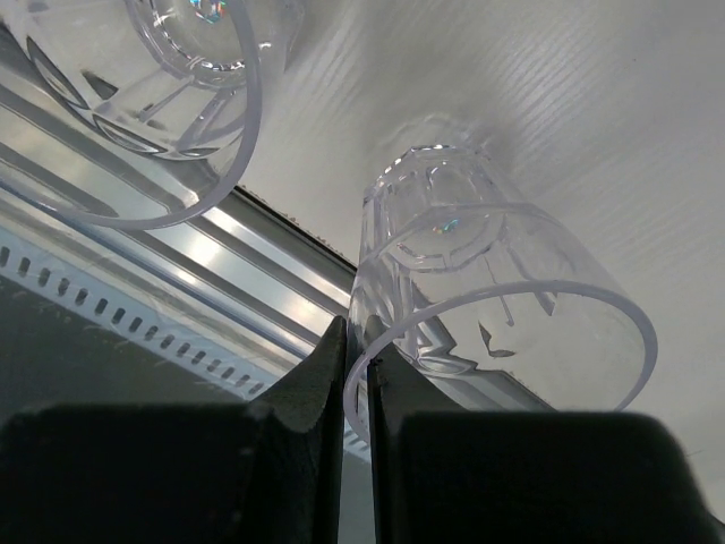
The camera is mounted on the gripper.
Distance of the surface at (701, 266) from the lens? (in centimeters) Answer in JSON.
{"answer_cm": 21}
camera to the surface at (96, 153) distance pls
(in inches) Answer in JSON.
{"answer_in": 8}
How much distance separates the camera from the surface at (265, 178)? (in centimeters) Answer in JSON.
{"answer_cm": 20}
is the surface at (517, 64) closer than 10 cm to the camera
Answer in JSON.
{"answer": false}
